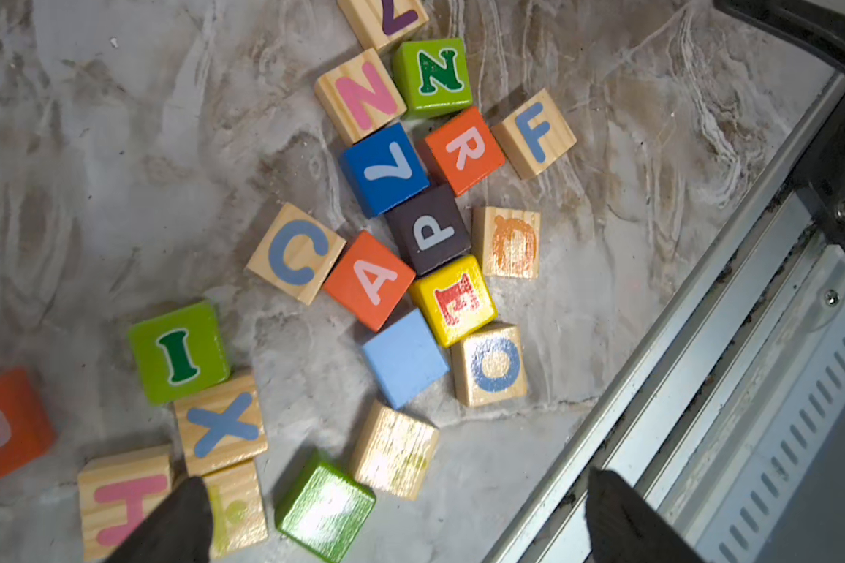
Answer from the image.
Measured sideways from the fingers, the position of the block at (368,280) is 15 mm to the left.
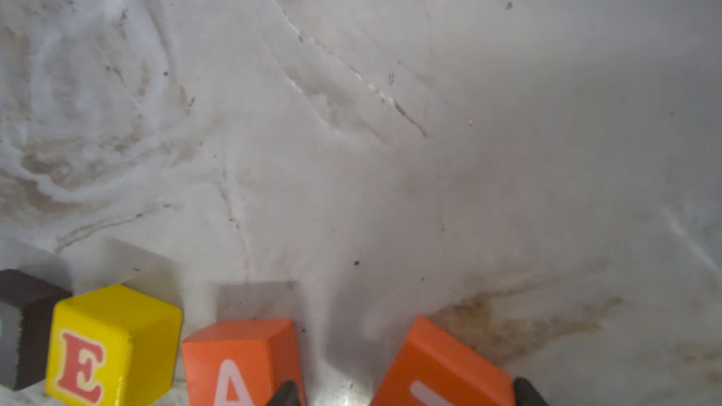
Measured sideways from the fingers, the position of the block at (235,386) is 48 mm to the left.
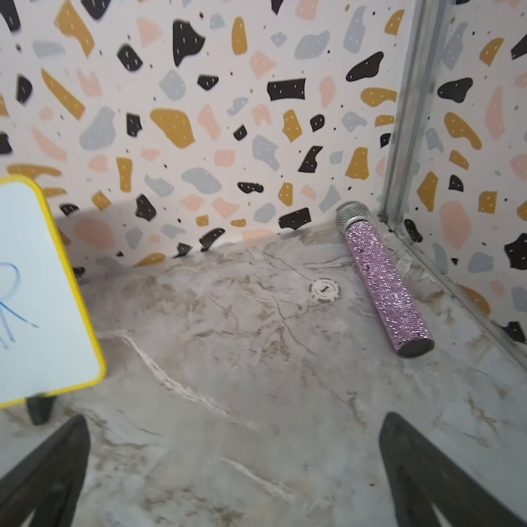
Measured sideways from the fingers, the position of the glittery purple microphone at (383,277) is 170 mm to the right.
